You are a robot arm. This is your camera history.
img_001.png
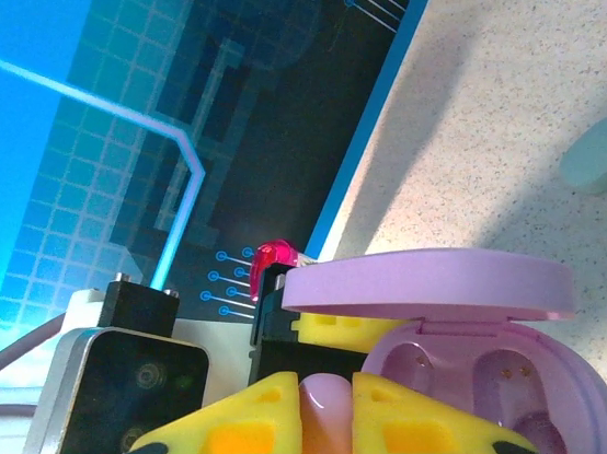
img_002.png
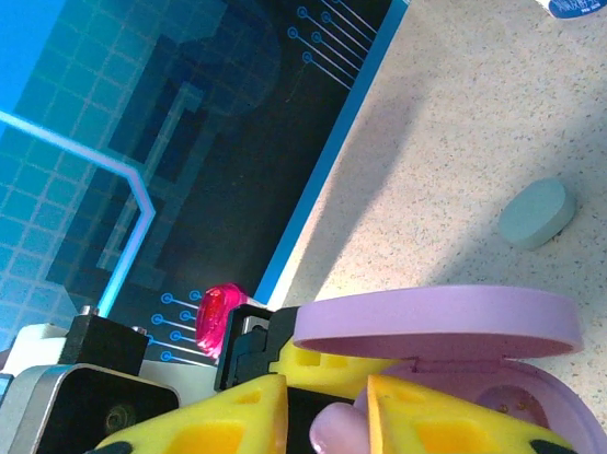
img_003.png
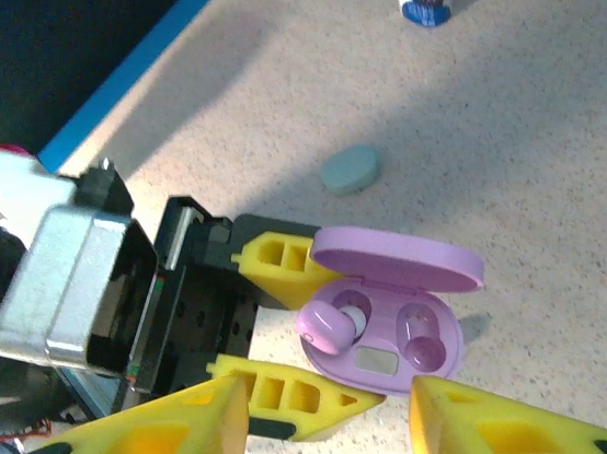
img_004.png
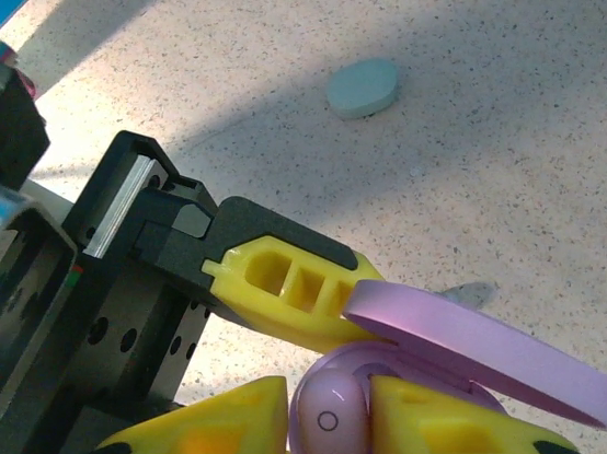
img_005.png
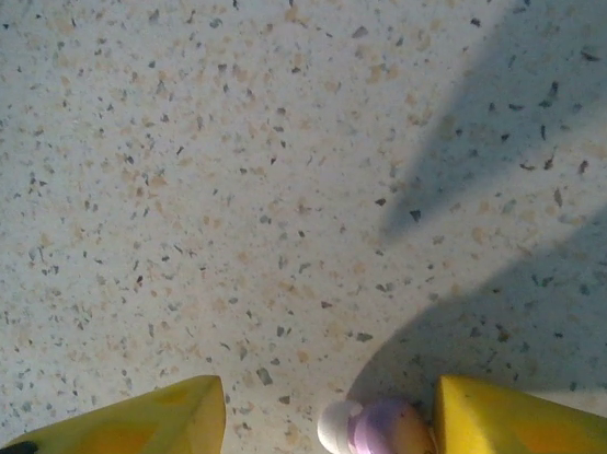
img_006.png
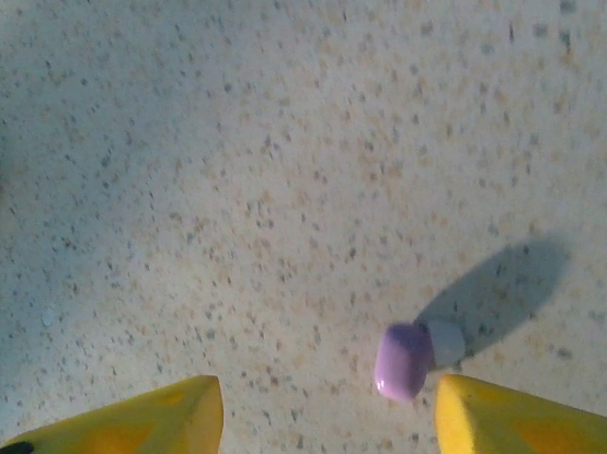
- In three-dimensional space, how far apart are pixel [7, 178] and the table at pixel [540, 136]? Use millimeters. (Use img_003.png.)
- Around 426 mm.
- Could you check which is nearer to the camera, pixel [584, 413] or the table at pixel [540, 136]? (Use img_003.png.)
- The nearer one is pixel [584, 413].
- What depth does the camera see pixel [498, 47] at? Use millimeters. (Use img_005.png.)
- 91 mm, roughly.
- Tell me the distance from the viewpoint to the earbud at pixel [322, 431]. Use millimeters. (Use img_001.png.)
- Around 82 mm.
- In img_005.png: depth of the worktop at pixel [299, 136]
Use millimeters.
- Roughly 106 mm.
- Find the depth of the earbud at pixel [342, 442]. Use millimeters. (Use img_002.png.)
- Around 97 mm.
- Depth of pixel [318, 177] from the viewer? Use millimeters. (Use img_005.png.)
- 105 mm, roughly.
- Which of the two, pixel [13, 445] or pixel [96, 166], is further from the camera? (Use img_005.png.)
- It's pixel [96, 166].
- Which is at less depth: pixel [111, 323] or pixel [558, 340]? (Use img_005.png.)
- Pixel [558, 340] is closer.
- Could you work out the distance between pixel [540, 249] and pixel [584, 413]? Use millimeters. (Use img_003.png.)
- Roughly 134 mm.
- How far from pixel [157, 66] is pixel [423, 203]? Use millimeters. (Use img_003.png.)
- That's roughly 447 mm.
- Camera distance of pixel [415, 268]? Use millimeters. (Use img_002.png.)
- 445 mm, roughly.
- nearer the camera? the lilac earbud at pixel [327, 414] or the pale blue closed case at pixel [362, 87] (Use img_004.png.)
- That would be the lilac earbud.
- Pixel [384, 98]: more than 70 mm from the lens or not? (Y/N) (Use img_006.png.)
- Y
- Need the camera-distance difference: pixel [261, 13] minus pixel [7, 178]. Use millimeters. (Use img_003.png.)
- Close to 476 mm.
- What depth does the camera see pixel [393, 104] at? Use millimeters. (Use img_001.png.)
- I'd say 628 mm.
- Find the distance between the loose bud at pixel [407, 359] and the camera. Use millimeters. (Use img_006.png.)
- The depth is 119 mm.
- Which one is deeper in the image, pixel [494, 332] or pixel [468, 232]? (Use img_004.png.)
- Pixel [468, 232] is the farther one.
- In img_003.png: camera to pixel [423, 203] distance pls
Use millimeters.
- Its depth is about 417 mm.
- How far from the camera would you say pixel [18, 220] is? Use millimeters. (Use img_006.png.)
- Pixel [18, 220] sits about 199 mm away.
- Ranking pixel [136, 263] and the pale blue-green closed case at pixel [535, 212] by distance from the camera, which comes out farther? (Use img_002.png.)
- Pixel [136, 263].
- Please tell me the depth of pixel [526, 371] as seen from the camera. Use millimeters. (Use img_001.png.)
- Somewhere near 79 mm.
